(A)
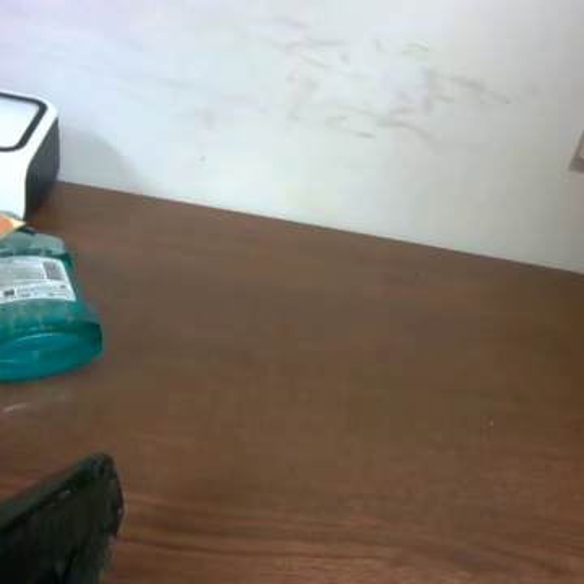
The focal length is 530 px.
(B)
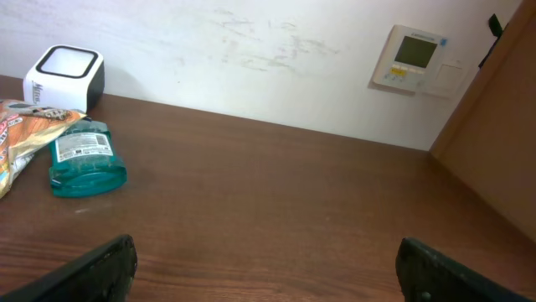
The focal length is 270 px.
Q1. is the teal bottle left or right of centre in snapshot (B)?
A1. left

